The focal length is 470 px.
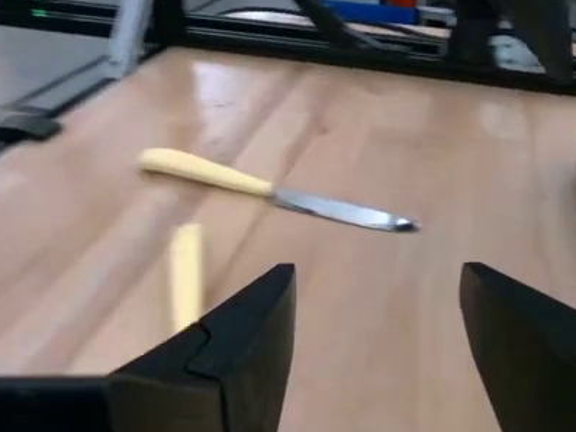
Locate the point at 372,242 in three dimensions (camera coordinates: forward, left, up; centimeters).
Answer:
(29.9, -5.5, -1.7)

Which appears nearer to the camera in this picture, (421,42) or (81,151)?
(81,151)

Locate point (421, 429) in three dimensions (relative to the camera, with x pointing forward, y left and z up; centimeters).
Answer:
(20.5, -5.9, -9.4)

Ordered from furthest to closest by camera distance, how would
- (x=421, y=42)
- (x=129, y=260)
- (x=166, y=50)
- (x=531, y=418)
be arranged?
(x=166, y=50) → (x=421, y=42) → (x=129, y=260) → (x=531, y=418)

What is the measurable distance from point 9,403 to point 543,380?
0.069 meters

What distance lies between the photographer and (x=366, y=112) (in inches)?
17.36

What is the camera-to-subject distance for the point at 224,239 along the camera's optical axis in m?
0.307

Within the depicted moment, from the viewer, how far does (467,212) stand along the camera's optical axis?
0.319 m

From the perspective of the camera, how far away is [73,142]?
0.404 meters

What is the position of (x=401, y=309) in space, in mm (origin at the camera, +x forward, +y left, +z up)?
(257, -63, -52)

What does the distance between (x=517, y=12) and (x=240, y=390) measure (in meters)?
0.162

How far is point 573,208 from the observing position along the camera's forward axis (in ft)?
1.047

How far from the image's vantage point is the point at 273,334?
0.272 feet

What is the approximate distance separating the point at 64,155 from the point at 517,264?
0.346 metres

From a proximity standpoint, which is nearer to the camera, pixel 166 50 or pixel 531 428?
pixel 531 428

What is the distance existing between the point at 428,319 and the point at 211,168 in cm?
18.9

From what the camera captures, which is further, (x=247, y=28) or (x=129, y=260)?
(x=247, y=28)

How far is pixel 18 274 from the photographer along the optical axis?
0.287 m

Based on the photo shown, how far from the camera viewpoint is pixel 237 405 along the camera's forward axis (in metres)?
0.065

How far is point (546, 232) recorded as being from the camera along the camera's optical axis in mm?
300

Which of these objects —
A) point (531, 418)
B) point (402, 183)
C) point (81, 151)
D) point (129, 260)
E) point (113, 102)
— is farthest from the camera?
point (113, 102)

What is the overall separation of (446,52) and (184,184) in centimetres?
32.8

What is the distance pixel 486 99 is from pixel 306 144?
0.672 feet
